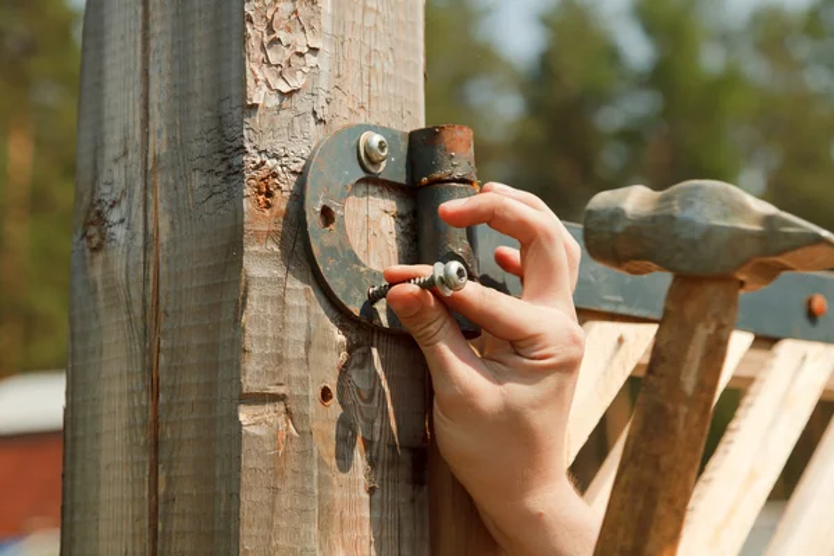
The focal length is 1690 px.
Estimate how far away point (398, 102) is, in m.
0.801
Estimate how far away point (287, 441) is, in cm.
73.0
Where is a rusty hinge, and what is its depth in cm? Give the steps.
Location: (395, 167)
Endpoints: (334, 300), (431, 128)
Size in the image = sqrt((431 - 334)^2 + (300 - 128)^2) = 197 px
Actual size ≈ 9.0 cm
Distance = focal length * actual size / size in the image = 1690 * 9.0 / 197 = 77.2 cm
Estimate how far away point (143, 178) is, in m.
0.774
